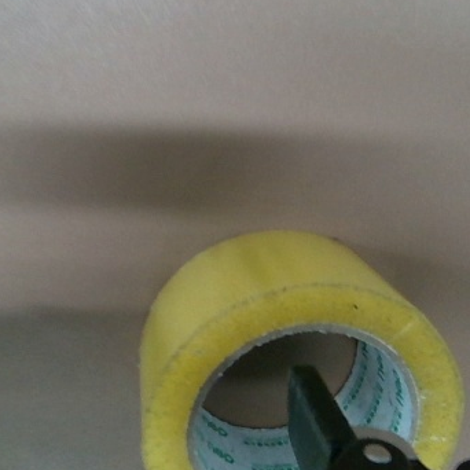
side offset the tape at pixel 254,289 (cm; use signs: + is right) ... 3.6
